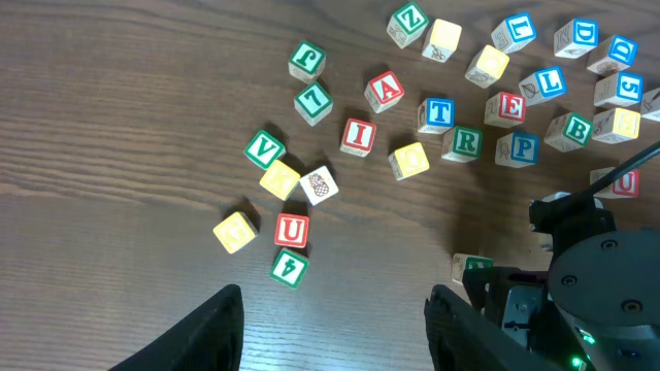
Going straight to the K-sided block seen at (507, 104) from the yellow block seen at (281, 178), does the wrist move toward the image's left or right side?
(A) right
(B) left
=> (A) right
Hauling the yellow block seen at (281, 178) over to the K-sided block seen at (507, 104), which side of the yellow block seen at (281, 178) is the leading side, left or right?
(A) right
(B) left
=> (A) right
